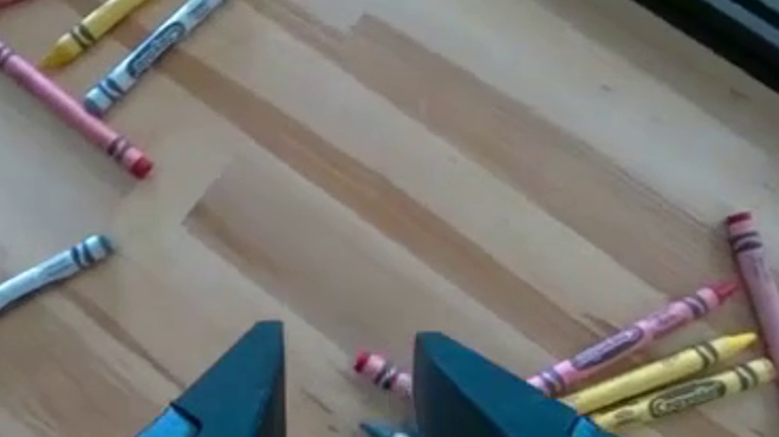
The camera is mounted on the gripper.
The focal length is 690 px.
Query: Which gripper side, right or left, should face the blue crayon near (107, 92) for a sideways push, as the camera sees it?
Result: Left
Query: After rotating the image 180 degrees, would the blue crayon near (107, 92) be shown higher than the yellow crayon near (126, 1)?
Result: Yes
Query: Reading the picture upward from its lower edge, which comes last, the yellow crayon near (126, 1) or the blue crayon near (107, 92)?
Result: The yellow crayon
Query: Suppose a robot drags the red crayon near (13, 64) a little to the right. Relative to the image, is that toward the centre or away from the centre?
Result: Toward the centre
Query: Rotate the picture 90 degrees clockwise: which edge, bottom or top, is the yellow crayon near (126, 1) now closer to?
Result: Top
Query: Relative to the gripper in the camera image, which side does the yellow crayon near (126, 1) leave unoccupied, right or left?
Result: Right
